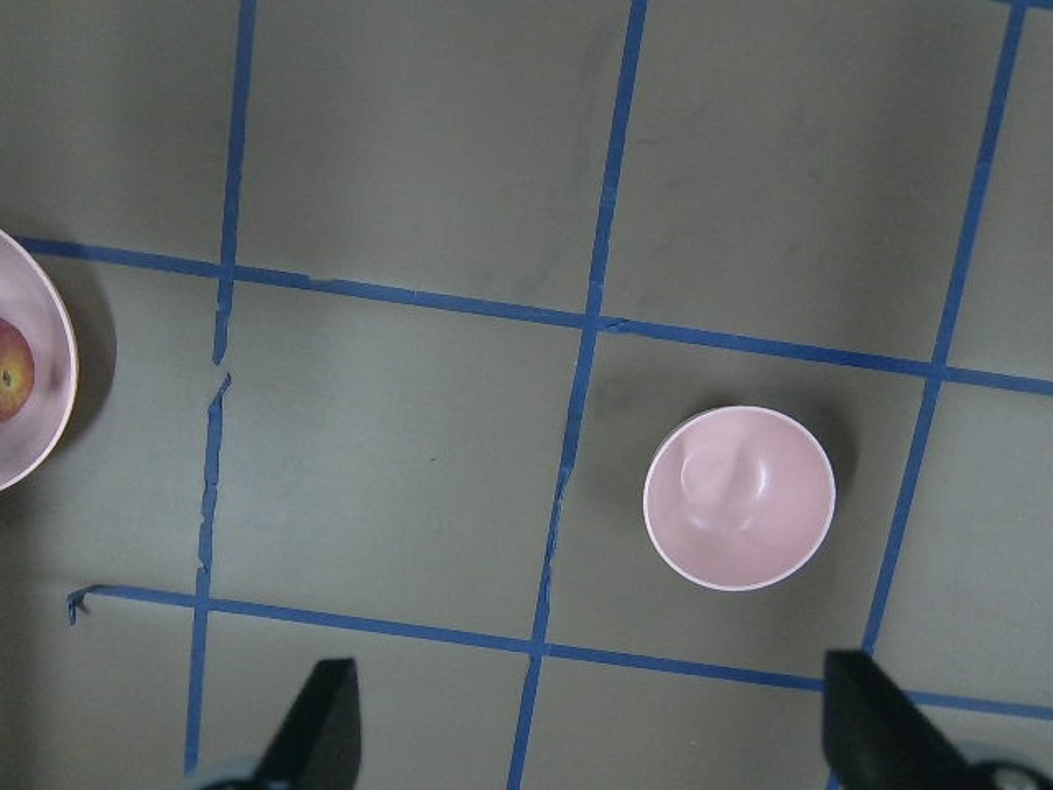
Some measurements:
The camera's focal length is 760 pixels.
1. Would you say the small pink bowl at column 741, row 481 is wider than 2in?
Yes.
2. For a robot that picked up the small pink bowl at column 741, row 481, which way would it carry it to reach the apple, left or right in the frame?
Left.
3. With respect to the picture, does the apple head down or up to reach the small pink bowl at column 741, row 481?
Down.
